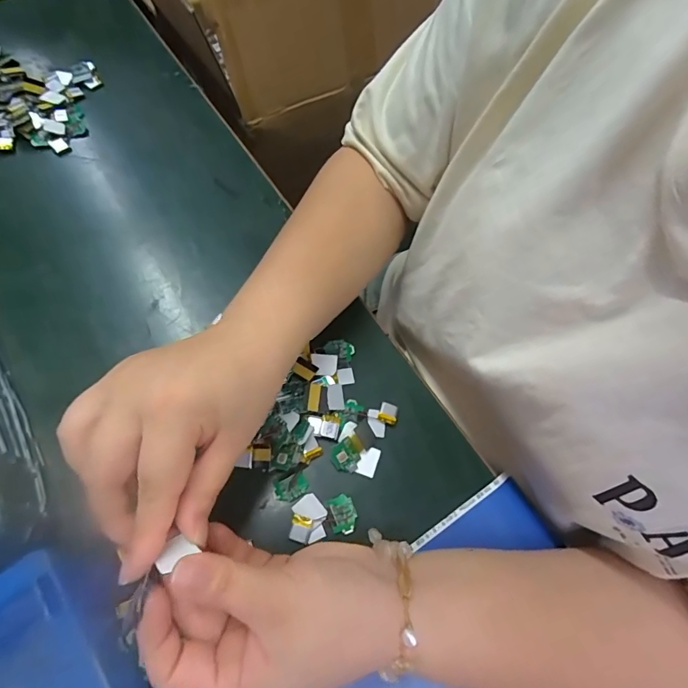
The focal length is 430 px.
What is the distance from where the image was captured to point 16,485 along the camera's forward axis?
0.268 metres

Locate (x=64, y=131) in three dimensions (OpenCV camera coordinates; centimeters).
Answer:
(-29.4, -22.4, 45.5)

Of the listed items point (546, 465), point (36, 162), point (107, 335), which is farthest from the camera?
point (36, 162)

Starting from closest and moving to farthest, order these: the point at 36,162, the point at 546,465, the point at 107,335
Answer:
1. the point at 546,465
2. the point at 107,335
3. the point at 36,162

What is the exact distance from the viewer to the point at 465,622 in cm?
21.3

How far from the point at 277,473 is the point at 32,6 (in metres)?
0.686

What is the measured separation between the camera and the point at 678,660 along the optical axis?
0.211m

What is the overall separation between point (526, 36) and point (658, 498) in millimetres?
233

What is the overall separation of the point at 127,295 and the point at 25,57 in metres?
0.377

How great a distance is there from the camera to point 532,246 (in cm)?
22.3

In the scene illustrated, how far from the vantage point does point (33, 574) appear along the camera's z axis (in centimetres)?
22.5

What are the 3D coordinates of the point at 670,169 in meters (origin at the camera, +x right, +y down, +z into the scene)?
(0.134, -0.072, 0.177)

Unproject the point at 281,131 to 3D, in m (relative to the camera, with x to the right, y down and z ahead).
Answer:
(-0.081, -0.275, 0.558)

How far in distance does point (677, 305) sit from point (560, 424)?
0.077 meters

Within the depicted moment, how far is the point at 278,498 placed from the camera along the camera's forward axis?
308 millimetres

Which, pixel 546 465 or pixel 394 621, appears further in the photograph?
pixel 546 465

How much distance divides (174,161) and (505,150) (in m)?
0.345

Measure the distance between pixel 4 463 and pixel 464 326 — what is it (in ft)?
0.986

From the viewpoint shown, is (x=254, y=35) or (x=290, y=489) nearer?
(x=290, y=489)

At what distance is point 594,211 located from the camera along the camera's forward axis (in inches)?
8.21

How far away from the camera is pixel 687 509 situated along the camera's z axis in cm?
19.0

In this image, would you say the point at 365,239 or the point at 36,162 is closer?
the point at 365,239

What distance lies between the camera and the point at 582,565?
25.4cm
